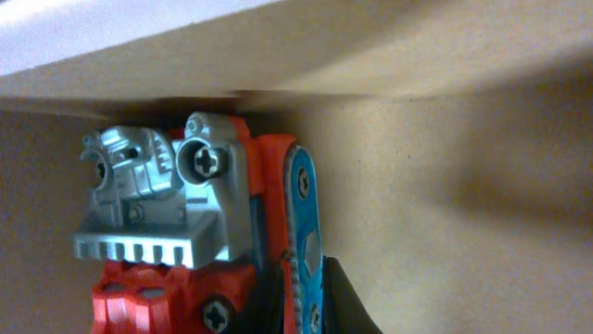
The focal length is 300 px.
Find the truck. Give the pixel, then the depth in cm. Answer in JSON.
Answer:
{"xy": [177, 213], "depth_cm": 8.5}

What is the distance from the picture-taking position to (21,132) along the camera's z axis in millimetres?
89

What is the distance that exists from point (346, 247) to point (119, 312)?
0.086m

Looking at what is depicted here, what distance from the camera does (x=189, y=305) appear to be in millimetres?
80

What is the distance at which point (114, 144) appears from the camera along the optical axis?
3.43 inches

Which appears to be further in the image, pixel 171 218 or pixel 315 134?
pixel 315 134

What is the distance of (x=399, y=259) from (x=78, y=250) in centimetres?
11.1

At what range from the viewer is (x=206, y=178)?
0.083m

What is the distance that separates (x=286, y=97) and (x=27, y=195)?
0.083 m

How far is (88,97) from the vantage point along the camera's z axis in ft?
0.264

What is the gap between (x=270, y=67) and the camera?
63mm

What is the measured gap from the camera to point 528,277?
0.107 metres

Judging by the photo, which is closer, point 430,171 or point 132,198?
point 132,198

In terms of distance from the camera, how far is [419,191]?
11.9 cm

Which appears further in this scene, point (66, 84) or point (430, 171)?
point (430, 171)

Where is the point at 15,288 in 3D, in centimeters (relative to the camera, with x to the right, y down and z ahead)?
(-7.9, 3.5, 8.5)

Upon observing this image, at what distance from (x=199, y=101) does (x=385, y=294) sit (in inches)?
4.15

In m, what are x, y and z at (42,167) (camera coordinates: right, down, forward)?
(-0.079, 0.000, 0.093)
